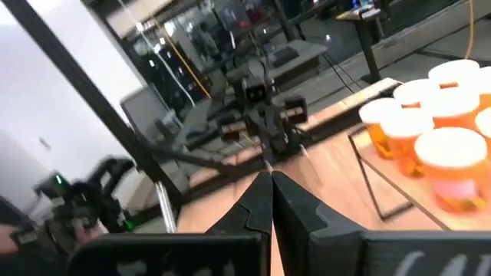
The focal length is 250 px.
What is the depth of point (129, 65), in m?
3.327
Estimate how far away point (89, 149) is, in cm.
284.7
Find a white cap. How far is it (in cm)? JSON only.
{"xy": [380, 107], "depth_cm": 30.0}
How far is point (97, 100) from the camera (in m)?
0.614
